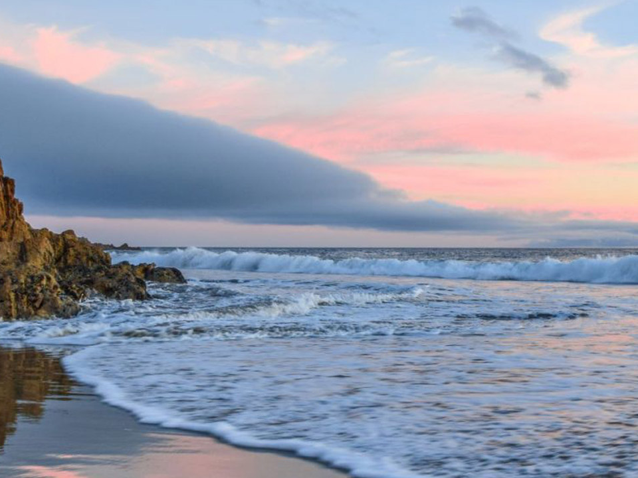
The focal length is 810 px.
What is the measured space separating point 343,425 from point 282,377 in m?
2.34

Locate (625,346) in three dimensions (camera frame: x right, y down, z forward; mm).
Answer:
(3909, 1380, 10147)

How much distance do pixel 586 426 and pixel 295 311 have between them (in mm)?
11037

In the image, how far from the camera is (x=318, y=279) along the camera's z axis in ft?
110

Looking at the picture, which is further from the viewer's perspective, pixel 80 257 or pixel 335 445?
pixel 80 257

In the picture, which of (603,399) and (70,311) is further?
(70,311)

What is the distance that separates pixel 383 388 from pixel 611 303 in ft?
43.6

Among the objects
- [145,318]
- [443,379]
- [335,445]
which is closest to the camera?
[335,445]

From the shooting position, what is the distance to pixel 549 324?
44.4 ft

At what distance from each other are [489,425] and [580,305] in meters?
13.4

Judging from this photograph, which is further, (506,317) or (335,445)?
(506,317)

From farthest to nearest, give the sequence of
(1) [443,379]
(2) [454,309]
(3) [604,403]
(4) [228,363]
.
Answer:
(2) [454,309] > (4) [228,363] > (1) [443,379] > (3) [604,403]

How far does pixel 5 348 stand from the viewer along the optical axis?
1045 centimetres

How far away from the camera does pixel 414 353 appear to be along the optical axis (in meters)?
9.92

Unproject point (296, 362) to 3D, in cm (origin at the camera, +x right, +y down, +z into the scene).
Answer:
(-24, 140, 924)

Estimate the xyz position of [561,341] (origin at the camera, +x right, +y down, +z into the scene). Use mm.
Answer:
(3315, 1401, 10891)

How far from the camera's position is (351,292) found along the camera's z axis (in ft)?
73.2

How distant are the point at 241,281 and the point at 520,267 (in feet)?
47.7

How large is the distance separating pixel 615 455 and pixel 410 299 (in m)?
15.7

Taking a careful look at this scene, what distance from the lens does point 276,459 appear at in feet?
16.4

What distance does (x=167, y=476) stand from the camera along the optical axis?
4510 mm

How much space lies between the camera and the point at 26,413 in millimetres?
6195

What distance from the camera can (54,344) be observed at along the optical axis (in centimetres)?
1124
